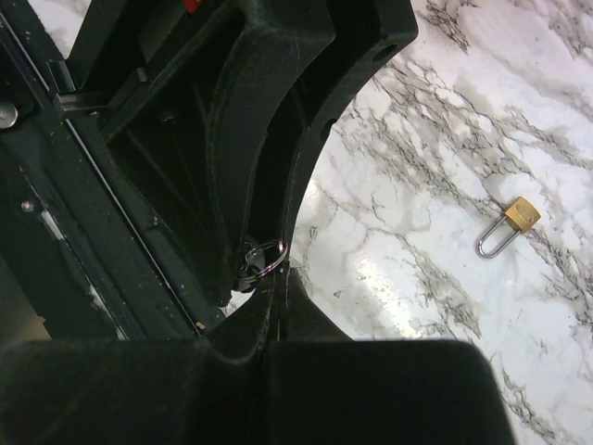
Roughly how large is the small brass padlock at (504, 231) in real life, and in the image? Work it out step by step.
Actual span ≈ 7.4 cm
Opposite edges: (481, 255), (532, 204)
Span in the image = √((532 - 481)² + (255 - 204)²) = 72 px
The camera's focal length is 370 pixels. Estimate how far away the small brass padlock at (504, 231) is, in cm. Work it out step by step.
Distance from the camera = focal length × actual span / span in the image = 370 × 7.4 / 72 = 38.0 cm
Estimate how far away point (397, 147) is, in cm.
39.0
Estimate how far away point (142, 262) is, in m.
0.379
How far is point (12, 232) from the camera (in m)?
0.375
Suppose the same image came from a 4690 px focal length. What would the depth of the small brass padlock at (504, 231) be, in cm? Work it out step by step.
Distance from the camera = focal length × actual span / span in the image = 4690 × 7.4 / 72 = 482.0 cm
